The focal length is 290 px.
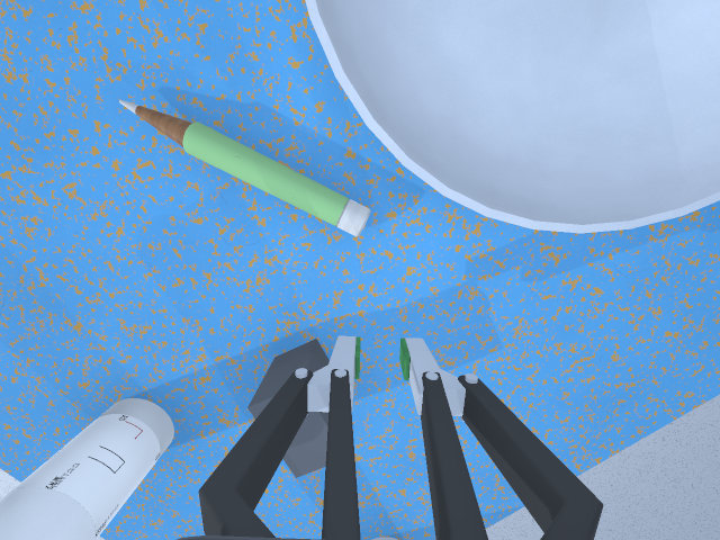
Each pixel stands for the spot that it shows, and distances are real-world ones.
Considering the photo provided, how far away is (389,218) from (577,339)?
0.472ft

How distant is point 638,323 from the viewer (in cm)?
18.2

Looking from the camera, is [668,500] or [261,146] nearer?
[261,146]

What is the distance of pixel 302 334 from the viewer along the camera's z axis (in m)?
0.187

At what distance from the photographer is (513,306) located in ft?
0.592

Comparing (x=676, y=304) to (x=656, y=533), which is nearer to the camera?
(x=676, y=304)

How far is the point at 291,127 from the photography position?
15.6 centimetres

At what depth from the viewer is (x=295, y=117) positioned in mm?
154

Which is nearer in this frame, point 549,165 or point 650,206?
point 650,206

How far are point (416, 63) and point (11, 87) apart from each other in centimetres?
21.1

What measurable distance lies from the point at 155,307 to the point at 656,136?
11.00 inches

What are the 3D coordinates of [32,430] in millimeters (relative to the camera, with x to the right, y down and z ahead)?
(-237, 116, 209)

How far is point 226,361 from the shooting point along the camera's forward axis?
193 millimetres

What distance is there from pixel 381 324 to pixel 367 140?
4.30 inches

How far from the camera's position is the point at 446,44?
14.2 cm

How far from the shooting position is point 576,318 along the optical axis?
0.182 meters

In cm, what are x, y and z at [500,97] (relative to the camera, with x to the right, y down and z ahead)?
(7.1, -8.8, 14.7)
